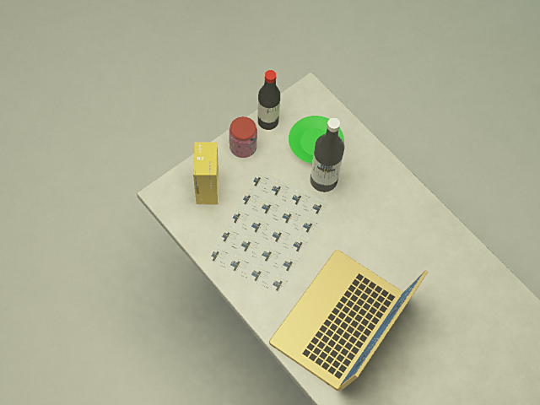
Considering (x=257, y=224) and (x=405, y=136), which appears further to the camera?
(x=405, y=136)

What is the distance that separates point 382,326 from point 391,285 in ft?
0.562

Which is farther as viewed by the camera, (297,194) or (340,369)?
(297,194)

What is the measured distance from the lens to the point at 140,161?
3.298m

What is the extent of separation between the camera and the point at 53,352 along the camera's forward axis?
117.29 inches

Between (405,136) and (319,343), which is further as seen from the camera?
(405,136)

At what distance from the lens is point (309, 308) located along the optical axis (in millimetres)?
2299

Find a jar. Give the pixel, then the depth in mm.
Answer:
(243, 137), 2403 mm

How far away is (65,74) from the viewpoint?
3.452 metres

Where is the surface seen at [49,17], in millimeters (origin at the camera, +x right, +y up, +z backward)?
(-870, 730, -3566)

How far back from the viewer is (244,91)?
11.293 feet

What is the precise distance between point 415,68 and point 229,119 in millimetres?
758

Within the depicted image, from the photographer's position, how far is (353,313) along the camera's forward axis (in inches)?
90.36

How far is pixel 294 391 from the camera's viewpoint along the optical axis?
294.5 centimetres

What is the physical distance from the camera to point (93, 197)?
127.17 inches

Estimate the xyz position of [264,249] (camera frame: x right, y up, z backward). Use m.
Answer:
(-0.014, -0.123, -2.379)

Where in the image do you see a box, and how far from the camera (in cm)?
(206, 173), 227.7 cm

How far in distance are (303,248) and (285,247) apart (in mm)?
47

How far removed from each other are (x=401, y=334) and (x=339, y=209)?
37.6cm
